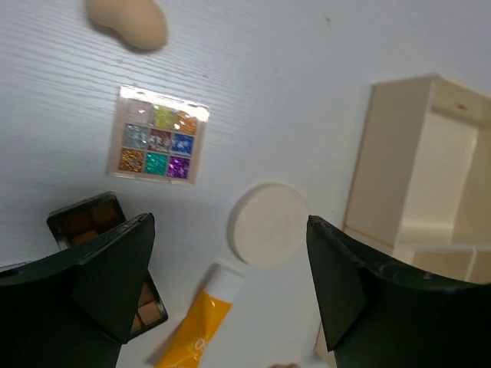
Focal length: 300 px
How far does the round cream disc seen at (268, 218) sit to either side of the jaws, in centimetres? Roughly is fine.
3cm to the right
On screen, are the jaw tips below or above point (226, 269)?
above
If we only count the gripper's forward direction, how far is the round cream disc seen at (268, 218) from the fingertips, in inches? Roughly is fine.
3in
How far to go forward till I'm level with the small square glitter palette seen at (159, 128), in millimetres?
110mm
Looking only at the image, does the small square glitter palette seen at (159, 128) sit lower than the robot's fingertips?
no
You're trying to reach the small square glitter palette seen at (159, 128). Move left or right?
left
